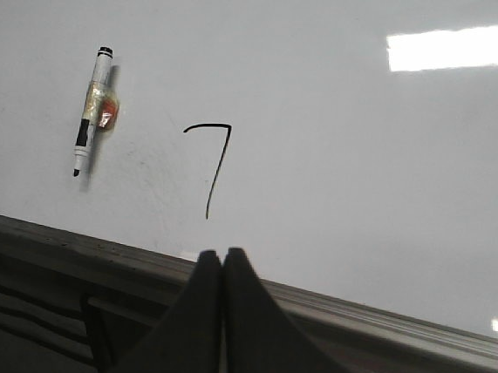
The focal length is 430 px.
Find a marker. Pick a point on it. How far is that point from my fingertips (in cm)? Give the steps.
Where the fingertips would meet: at (224, 281), depth ≈ 11.7 cm
Marker: at (90, 118), depth ≈ 42.7 cm
Forward = object depth − fingertip depth = 42.7 − 11.7 = 31.0 cm
Right of the fingertips ≈ -13.2 cm
Down from the fingertips ≈ -7.9 cm
Straight-line distance = √(forward² + right² + down²) = √(31.0² + (-13.2)² + (-7.9)²) = 34.6 cm
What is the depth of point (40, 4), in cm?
55.3
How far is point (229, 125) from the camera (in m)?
0.371
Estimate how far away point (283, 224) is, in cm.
32.5
